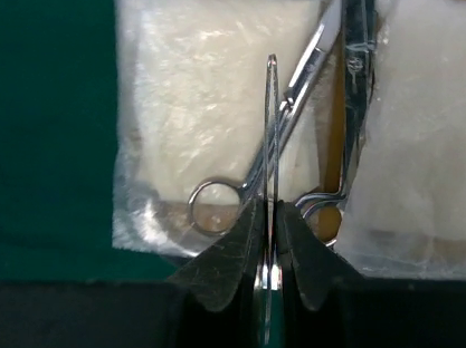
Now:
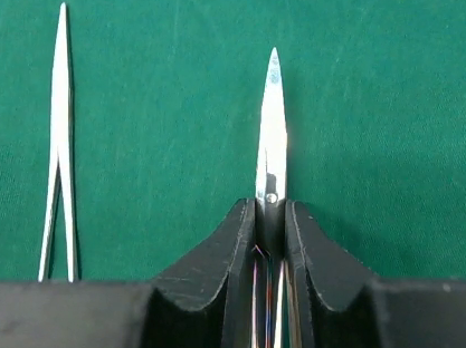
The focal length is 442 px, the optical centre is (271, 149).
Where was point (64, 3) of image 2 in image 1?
out of view
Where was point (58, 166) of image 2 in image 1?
out of view
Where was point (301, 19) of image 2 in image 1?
out of view
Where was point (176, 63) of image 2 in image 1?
out of view
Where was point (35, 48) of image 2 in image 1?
out of view
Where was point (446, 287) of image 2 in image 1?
on the gripper
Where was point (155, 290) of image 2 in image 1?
on the gripper
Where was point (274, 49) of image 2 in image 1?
out of view
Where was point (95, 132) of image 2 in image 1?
out of view
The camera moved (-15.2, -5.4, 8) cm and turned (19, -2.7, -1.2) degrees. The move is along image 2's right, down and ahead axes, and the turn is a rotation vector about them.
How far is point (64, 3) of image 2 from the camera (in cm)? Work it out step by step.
In image 1: out of view, so can't triangulate
Depth ≈ 18.0 cm
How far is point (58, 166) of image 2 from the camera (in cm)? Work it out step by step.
In image 1: out of view, so can't triangulate
Depth ≈ 17.4 cm
